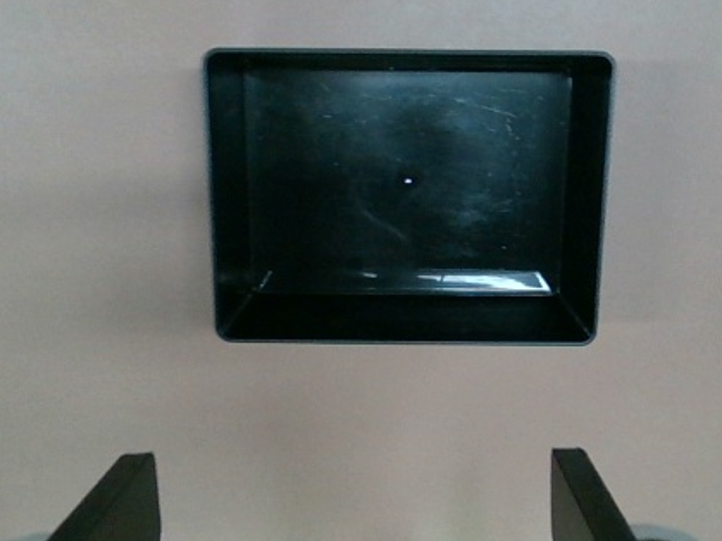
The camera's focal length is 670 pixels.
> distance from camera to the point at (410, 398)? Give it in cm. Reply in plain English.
Around 69.2 centimeters.
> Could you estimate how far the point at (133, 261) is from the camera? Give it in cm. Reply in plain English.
It's about 67.0 centimeters away.
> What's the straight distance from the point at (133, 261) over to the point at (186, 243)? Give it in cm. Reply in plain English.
I get 5.7 centimeters.
